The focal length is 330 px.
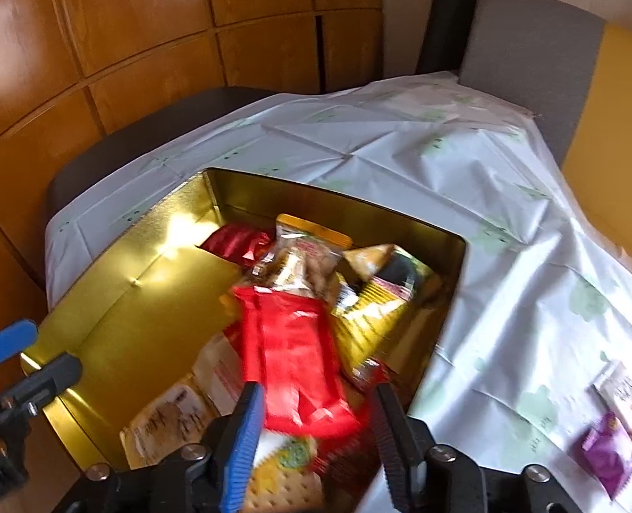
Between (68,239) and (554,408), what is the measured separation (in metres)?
0.580

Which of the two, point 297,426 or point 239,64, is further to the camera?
point 239,64

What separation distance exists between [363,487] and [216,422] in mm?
111

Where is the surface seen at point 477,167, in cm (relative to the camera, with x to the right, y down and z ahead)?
(21.3, -12.5, 38.9)

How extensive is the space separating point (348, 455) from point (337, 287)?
0.351ft

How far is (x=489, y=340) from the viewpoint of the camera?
0.223 metres

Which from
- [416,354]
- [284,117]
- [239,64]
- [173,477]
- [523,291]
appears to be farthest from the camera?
[239,64]

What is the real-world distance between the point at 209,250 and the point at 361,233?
0.133 m

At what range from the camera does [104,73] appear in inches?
23.51

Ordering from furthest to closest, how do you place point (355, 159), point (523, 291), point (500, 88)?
point (500, 88) → point (355, 159) → point (523, 291)

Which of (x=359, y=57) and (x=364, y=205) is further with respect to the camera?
(x=359, y=57)

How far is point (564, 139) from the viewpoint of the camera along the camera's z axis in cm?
62.6

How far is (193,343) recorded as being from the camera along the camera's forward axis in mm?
239

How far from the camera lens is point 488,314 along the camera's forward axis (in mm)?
235

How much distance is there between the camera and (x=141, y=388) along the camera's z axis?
0.213 metres

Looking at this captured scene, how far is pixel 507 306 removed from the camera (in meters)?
0.241

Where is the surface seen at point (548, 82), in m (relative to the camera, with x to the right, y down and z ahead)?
(0.589, -0.480, 0.598)

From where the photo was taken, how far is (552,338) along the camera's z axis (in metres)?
0.215

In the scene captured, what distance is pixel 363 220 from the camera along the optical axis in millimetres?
275

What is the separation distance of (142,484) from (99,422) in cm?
19.6

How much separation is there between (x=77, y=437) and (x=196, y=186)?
10.38 inches

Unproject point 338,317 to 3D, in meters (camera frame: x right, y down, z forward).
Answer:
(0.013, 0.037, 0.194)

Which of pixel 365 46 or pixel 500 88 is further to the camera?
pixel 365 46
